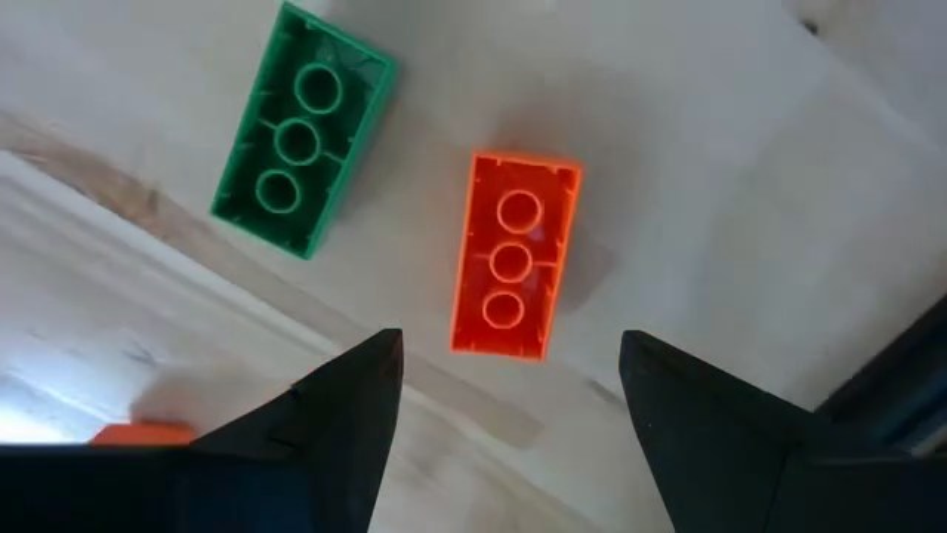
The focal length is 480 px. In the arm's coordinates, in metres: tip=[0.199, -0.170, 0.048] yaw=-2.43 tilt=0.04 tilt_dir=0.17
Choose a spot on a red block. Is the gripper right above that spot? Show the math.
Red block: pixel (514, 256)
Going straight down, the gripper lands at: (514, 286)
Gap right in the image ≈ 0.000 m
Gap up in the image ≈ 0.008 m
Image right, in the arm's axes = (cos(yaw), sin(yaw)) = (cos(-2.43), sin(-2.43)) = (-0.757, -0.653)
Image up, in the arm's axes = (-sin(yaw), cos(yaw)) = (0.653, -0.757)
Move = gap right * image right + gap up * image up = 0.000 * (-0.757, -0.653) + 0.008 * (0.653, -0.757) = (0.005, -0.006) m
Goal = tip + move = (0.199, -0.170) + (0.005, -0.006) = (0.204, -0.176) m
Distance to move = sqrt(0.005^2 + (-0.006)^2) = 0.008 m
Lined up (within 0.02 m)? 0.008 < 0.02, so yes
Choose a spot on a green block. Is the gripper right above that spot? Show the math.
Green block: pixel (304, 131)
Going straight down, the gripper lands at: (514, 286)
Gap right in the image ≈ -0.064 m
Gap up in the image ≈ 0.047 m
Image right, in the arm's axes = (cos(yaw), sin(yaw)) = (cos(-2.43), sin(-2.43)) = (-0.757, -0.653)
Image up, in the arm's axes = (-sin(yaw), cos(yaw)) = (0.653, -0.757)
Move = gap right * image right + gap up * image up = -0.064 * (-0.757, -0.653) + 0.047 * (0.653, -0.757) = (0.079, 0.006) m
Goal = tip + move = (0.199, -0.170) + (0.079, 0.006) = (0.278, -0.164) m
Distance to move = sqrt(0.079^2 + 0.006^2) = 0.079 m
Lined up (within 0.02 m)? 0.079 >= 0.02, so no
